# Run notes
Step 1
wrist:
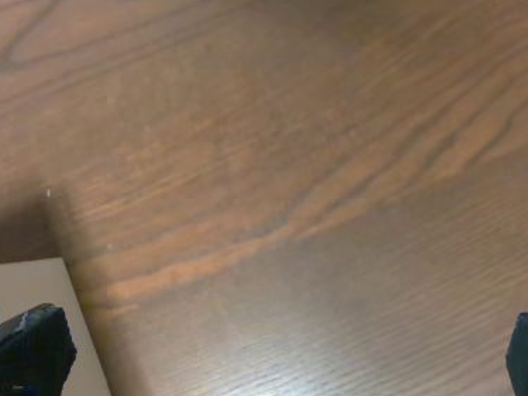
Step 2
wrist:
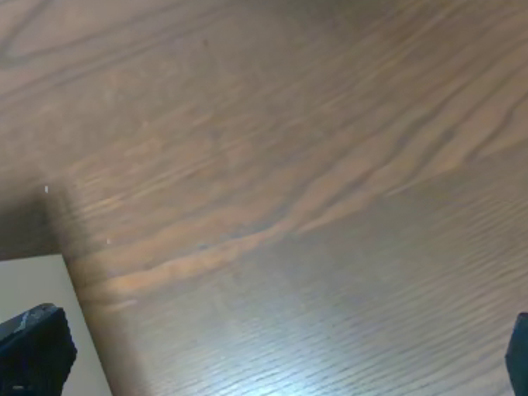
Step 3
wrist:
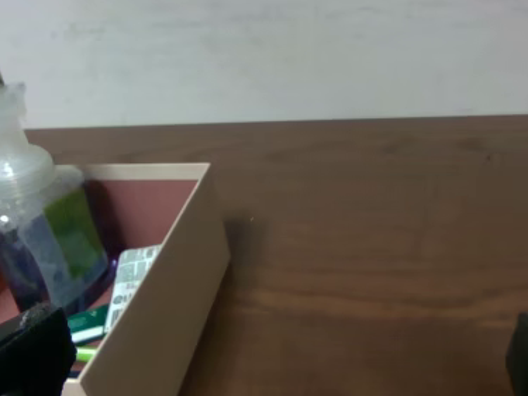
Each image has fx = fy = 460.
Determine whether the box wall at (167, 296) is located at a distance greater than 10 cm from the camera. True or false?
True.
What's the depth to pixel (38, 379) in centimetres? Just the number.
8.7
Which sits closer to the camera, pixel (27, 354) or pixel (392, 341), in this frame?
pixel (27, 354)
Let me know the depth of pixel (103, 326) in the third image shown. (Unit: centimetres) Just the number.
32.9
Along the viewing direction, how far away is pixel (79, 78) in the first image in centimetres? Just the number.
40.0
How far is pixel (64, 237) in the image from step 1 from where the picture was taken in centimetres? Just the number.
39.2
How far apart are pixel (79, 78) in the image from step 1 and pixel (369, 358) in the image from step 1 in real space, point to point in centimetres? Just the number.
33.4
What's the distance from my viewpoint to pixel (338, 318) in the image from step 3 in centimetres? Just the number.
32.1
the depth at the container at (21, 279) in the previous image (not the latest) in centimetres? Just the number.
33.3
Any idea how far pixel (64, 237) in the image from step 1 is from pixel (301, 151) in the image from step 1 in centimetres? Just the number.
21.3
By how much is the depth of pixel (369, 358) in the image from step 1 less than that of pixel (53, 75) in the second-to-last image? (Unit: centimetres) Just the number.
5.3
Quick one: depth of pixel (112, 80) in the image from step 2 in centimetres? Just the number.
39.2
